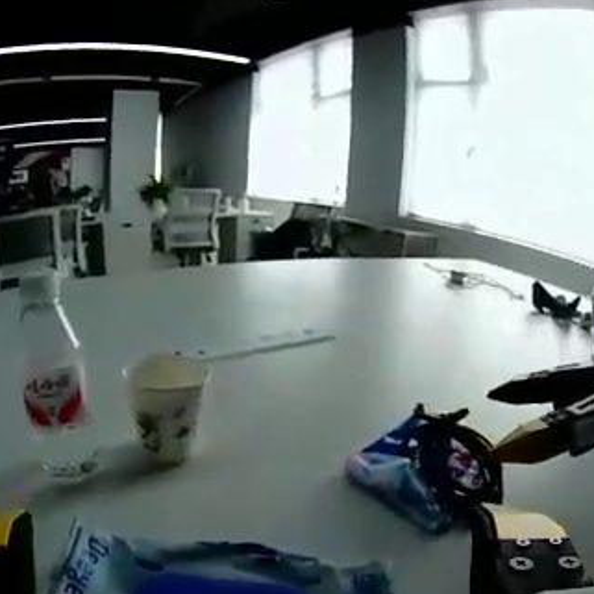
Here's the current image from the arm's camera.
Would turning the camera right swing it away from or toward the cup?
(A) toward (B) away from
B

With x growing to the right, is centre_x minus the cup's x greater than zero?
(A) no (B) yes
B

